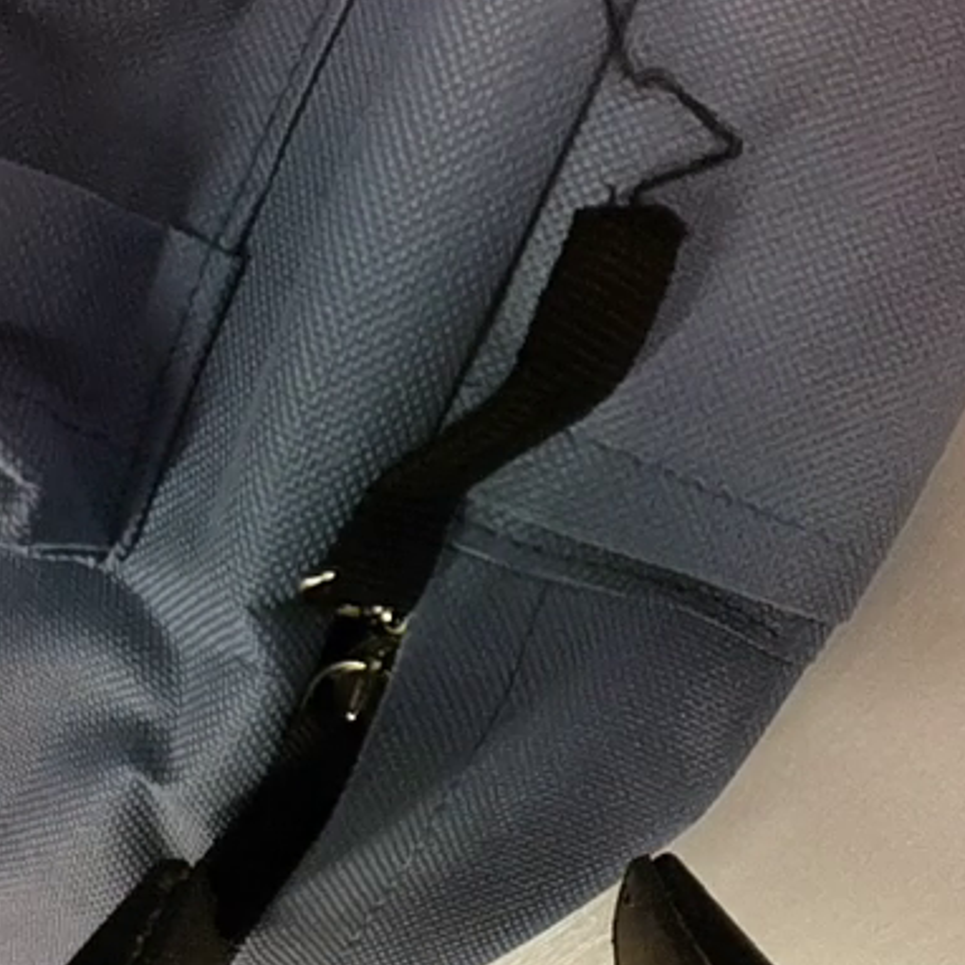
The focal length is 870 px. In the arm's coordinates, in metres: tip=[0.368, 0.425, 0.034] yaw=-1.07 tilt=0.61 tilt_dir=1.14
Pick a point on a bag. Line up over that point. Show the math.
Bag: pixel (304, 357)
Going straight down, the gripper lands at: (454, 881)
Gap right in the image ~ -0.009 m
Gap up in the image ~ 0.062 m
Image right, in the arm's axes = (cos(yaw), sin(yaw)) = (cos(-1.07), sin(-1.07)) = (0.480, -0.877)
Image up, in the arm's axes = (-sin(yaw), cos(yaw)) = (0.877, 0.480)
Move = gap right * image right + gap up * image up = -0.009 * (0.480, -0.877) + 0.062 * (0.877, 0.480) = (0.050, 0.038) m
New position = tip + move = (0.368, 0.425) + (0.050, 0.038) = (0.418, 0.463) m
Length of the move = sqrt(0.050**2 + 0.038**2) = 0.063 m
Lined up before the move (within 0.02 m)? 0.063 >= 0.02, so no
